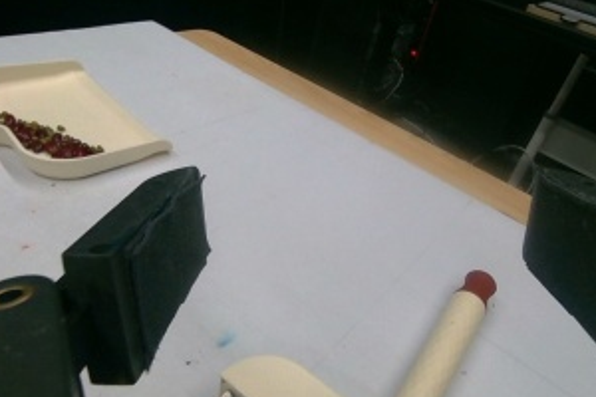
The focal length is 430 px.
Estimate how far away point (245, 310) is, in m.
0.259
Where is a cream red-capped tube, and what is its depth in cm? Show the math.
Location: (424, 396)
Edge pixels: (429, 340), (462, 358)
Span in pixels = sqrt((462 - 429)^2 + (358 - 340)^2) = 38 px
Physical span ≈ 2.1 cm
Depth = focal length * physical span / span in pixels = 430 * 2.1 / 38 = 23.8 cm
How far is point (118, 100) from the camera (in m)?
0.427
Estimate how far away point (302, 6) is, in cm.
147.8
